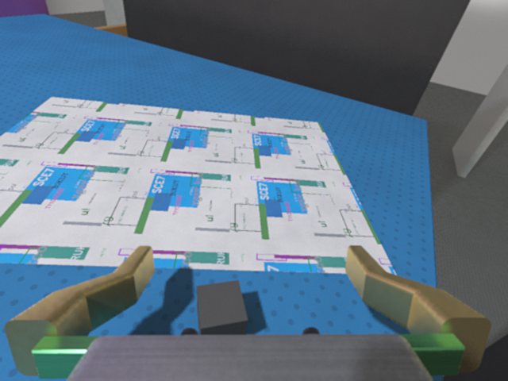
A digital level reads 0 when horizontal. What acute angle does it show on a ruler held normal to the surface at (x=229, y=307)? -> 90 degrees
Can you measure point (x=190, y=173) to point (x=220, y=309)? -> 13.0cm
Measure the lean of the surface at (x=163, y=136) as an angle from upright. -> 90 degrees
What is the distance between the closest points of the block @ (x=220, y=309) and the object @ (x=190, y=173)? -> 2.0cm
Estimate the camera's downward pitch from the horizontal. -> 39 degrees
